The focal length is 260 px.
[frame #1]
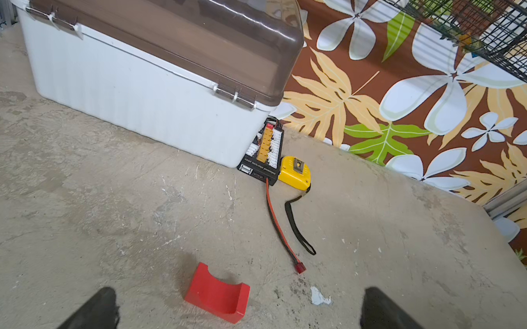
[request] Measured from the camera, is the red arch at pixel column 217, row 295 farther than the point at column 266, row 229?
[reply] No.
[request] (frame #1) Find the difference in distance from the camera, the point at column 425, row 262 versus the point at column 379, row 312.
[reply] 40.3 centimeters.
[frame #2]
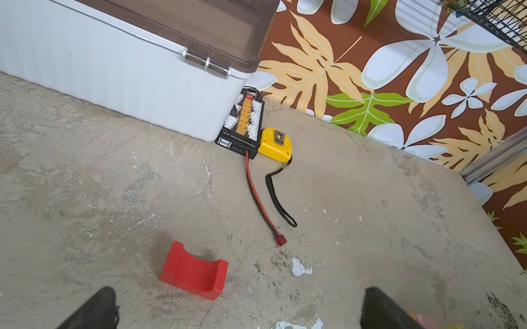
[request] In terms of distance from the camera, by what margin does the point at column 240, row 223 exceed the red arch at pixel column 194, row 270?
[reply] 7.3 centimeters.
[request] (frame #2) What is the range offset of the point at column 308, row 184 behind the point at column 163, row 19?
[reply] 18.8 centimeters.
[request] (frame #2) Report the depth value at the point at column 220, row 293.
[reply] 25.7 centimeters.
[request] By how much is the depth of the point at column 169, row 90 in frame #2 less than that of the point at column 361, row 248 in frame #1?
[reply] 12.5 centimeters.
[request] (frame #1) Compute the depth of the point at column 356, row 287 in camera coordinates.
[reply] 38.9 centimeters.
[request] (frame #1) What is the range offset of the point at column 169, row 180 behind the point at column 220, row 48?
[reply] 6.9 centimeters.
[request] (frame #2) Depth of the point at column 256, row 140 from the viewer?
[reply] 43.0 centimeters.
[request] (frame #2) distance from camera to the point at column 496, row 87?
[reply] 60.6 centimeters.
